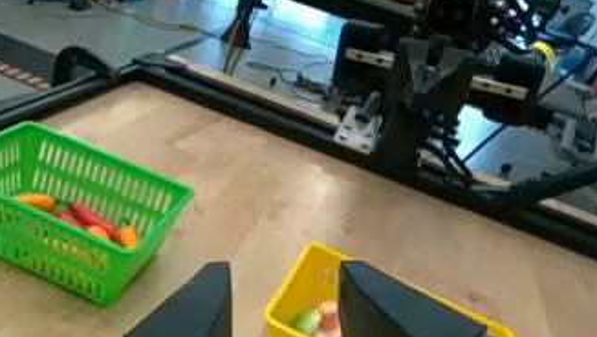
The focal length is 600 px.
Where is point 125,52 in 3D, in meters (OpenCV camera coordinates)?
(-1.080, -0.723, 3.623)

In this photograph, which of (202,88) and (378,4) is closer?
(202,88)

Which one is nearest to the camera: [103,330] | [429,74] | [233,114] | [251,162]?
[103,330]

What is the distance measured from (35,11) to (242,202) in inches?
150.87

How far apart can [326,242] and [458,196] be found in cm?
26.6

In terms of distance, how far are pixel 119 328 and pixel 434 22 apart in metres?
0.41

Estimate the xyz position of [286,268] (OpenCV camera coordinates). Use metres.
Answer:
(-0.011, 0.084, 0.499)

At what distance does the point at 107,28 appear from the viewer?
4020mm

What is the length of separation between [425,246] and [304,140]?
0.746 feet

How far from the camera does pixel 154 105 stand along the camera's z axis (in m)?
0.73

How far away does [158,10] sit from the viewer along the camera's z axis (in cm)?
460.5

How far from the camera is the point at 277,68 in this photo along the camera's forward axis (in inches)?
158.24

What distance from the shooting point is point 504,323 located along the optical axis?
1.775 feet

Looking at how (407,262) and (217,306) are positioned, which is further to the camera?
(407,262)

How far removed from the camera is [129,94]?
2.444ft

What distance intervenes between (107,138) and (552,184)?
1.715 feet

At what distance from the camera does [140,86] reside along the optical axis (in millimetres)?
779

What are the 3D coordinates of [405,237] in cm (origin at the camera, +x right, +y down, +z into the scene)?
(10.9, 7.2, 63.5)

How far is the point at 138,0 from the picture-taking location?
4.64 metres

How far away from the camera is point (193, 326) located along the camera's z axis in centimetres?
7.5

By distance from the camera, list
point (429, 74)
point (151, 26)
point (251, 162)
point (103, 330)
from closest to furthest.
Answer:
point (103, 330) < point (429, 74) < point (251, 162) < point (151, 26)

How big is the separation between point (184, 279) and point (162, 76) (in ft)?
1.42
